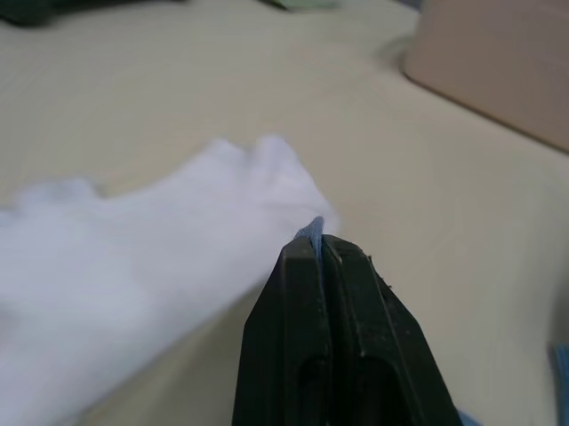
How far away does the point at (314, 334) sit from the point where this was shot, in cm?
5.9 centimeters
Which is closer to where the photo was taken from, the point at (236, 193) or the point at (186, 352)?
the point at (186, 352)
So how far away from us is the point at (76, 390) in this picture, in cm?
12.2 centimeters
Where along the depth axis is the point at (544, 374), counting from the camera, in cm?
15.8 centimeters
whether the point at (272, 220) is farther from the viewer than the point at (415, 66)
no
If you measured straight from the point at (272, 220) to the point at (415, 66) with a ruler, what would you get, in cm?
27.6 centimeters
